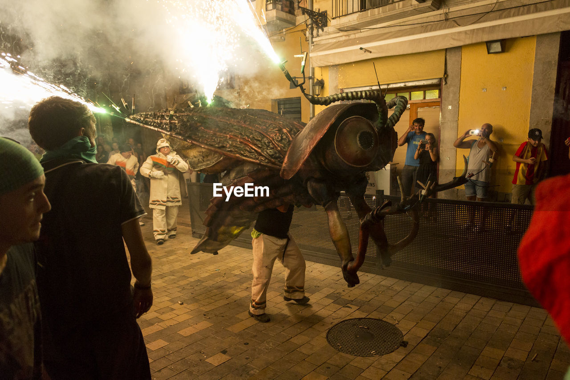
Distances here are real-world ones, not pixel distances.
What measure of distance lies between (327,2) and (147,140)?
636 cm

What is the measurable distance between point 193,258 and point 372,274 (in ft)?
9.92

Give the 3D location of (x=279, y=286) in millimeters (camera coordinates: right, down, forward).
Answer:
(-78, 1342, 4906)

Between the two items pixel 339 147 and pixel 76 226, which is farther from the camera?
pixel 339 147

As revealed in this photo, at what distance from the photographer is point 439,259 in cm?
465

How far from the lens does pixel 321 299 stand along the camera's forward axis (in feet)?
14.6

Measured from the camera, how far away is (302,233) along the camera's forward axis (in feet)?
19.1

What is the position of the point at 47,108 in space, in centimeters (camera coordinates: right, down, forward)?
(-124, -43, 184)

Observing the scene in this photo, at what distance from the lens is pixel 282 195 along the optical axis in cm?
292

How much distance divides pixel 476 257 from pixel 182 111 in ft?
12.6

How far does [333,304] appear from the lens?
169 inches

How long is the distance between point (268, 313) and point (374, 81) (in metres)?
6.89

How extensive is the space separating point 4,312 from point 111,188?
0.79m

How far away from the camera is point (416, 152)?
6801mm

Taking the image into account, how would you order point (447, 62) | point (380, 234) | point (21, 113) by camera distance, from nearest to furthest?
point (380, 234), point (21, 113), point (447, 62)

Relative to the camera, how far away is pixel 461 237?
4.46 metres

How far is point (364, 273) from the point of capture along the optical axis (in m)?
5.21

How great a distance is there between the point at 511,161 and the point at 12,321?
8.02m

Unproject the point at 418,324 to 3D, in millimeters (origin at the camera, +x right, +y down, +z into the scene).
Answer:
(1431, 1438, 3773)

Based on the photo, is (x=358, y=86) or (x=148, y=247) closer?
(x=148, y=247)

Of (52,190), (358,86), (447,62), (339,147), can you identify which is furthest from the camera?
(358,86)

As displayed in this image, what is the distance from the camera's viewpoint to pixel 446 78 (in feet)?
25.9

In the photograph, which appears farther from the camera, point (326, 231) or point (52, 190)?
point (326, 231)
